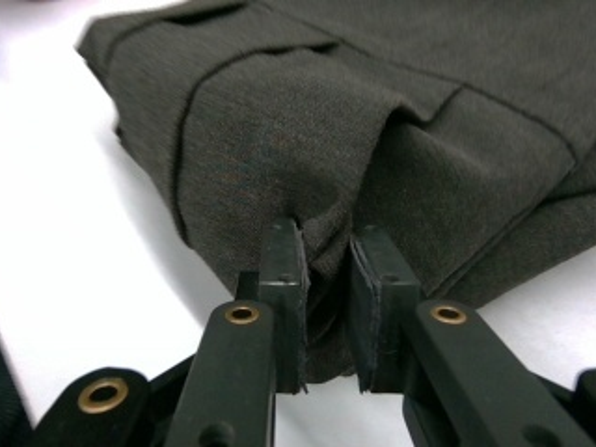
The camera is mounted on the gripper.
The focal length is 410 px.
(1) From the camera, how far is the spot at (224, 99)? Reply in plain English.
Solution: From where the picture was taken, the spot at (224, 99) is about 11.5 cm away.
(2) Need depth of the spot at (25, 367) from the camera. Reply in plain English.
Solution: In camera coordinates, the spot at (25, 367) has a depth of 14.2 cm.
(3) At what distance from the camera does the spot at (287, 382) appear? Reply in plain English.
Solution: The spot at (287, 382) has a depth from the camera of 7.5 cm.
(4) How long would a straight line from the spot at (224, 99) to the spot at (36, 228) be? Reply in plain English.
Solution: The distance from the spot at (224, 99) to the spot at (36, 228) is 12.3 cm.
